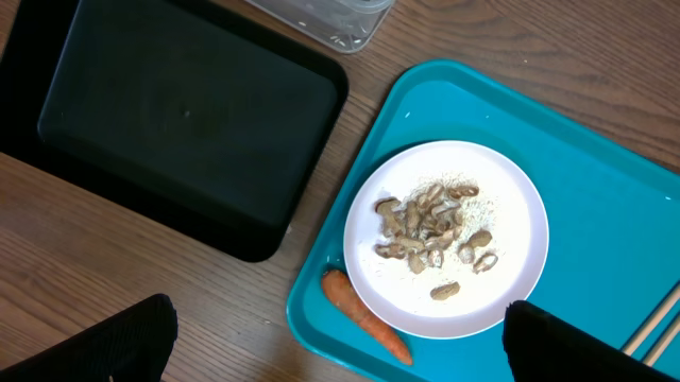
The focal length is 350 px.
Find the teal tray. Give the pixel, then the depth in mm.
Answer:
(595, 159), 321 mm

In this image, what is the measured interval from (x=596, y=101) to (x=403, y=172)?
19.2 cm

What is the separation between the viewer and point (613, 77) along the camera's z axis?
12.36 inches

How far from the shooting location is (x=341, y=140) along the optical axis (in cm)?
32.4

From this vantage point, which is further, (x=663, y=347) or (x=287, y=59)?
(x=663, y=347)

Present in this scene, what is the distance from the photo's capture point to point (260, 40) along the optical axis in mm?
309

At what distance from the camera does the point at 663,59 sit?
31.1cm

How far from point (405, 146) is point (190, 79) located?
207 mm

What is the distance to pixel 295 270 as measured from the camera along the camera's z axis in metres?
0.342

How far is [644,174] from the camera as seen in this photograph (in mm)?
316

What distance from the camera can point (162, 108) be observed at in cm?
32.0

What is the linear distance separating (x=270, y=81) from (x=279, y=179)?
91 mm

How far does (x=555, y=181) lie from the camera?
324 millimetres

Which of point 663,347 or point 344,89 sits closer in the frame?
point 344,89

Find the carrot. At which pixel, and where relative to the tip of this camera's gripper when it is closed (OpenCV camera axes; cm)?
[366, 317], offset (2.4, 8.2, 22.3)

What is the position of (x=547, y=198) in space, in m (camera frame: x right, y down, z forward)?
(0.197, 0.007, 0.326)

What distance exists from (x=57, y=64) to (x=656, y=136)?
0.562m

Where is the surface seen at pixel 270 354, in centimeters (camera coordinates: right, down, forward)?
(-7.3, 16.7, 35.3)

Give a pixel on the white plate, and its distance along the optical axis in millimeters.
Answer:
(446, 239), 295 millimeters

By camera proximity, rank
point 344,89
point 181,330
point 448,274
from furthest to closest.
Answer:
point 181,330, point 448,274, point 344,89
